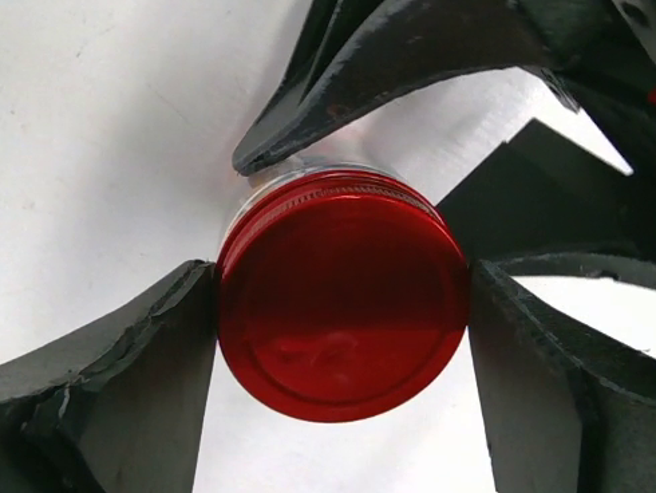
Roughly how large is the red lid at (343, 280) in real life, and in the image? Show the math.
True size: about 6.1 cm
Edge pixels: (343, 170), (343, 421)
Size in pixels = 421 - 170 = 251 px
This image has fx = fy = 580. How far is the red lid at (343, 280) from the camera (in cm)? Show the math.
Distance from the camera = focal length * true size / size in pixels = 580 * 6.1 / 251 = 14.1 cm
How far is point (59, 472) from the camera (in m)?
0.07
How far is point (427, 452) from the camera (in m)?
0.30
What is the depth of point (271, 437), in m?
0.29
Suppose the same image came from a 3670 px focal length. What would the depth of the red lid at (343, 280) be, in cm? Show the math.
Distance from the camera = focal length * true size / size in pixels = 3670 * 6.1 / 251 = 89.2 cm
